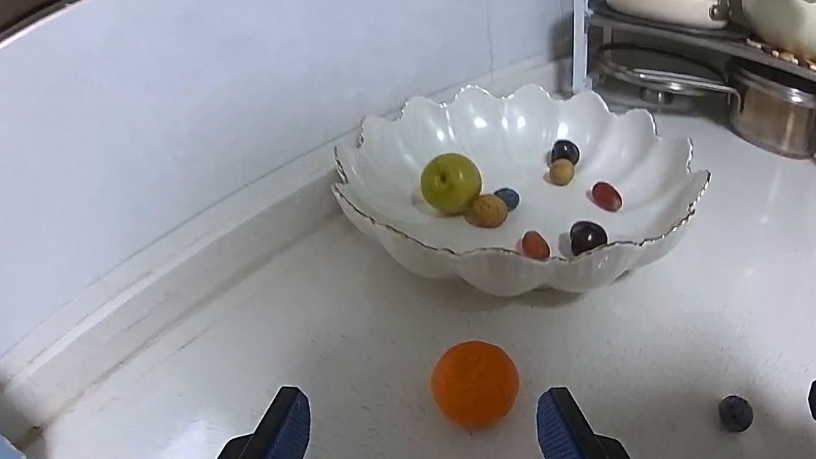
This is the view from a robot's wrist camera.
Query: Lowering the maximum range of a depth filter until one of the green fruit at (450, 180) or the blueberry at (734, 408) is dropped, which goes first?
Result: the green fruit
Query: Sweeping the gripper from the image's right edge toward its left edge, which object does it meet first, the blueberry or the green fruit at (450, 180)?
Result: the blueberry
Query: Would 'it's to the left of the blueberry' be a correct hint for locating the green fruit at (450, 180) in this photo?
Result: yes
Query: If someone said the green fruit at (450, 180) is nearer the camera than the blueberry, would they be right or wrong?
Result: wrong
